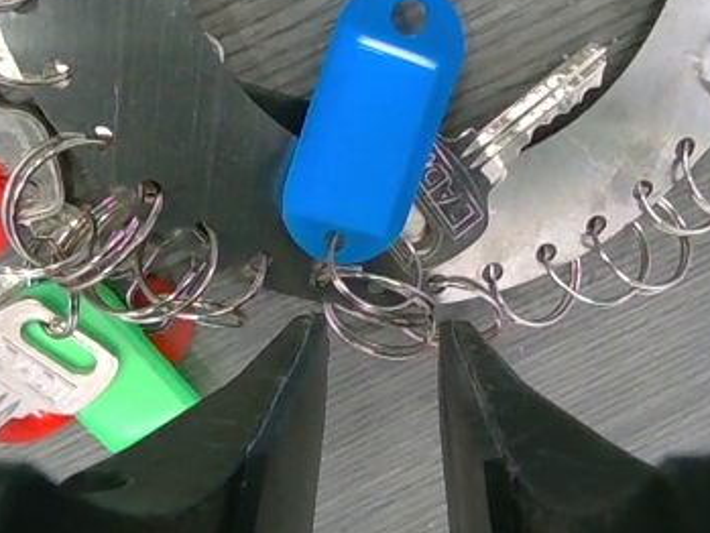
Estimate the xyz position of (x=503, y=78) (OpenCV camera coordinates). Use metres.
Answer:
(0.028, -0.035, 0.146)

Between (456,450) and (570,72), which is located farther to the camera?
(570,72)

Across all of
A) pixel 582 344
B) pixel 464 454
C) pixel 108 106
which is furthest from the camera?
pixel 582 344

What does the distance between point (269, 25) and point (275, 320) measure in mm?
59

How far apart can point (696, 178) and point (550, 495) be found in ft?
0.39

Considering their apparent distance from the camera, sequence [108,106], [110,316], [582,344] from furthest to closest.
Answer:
1. [582,344]
2. [110,316]
3. [108,106]

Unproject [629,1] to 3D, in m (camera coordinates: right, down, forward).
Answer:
(0.051, -0.049, 0.143)

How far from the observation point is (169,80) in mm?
129

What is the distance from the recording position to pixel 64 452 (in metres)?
0.17

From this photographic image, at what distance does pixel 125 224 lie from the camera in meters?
0.14

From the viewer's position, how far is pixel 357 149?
13.0cm

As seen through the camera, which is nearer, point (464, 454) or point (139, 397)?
point (464, 454)

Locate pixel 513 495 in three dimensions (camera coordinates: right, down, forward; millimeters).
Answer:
(14, 19, 68)

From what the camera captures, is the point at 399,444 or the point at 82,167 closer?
the point at 82,167

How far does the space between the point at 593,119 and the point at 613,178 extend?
0.01m

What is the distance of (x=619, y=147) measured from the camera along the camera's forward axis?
15.7cm

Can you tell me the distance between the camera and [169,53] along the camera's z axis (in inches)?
5.00

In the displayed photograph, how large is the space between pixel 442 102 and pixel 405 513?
109mm

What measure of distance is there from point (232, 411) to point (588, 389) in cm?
11.4

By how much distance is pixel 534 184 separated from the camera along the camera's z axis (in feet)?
0.50

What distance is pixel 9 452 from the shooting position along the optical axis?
16.7 centimetres

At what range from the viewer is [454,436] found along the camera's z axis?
11.0 centimetres

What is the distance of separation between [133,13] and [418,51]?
0.147 ft
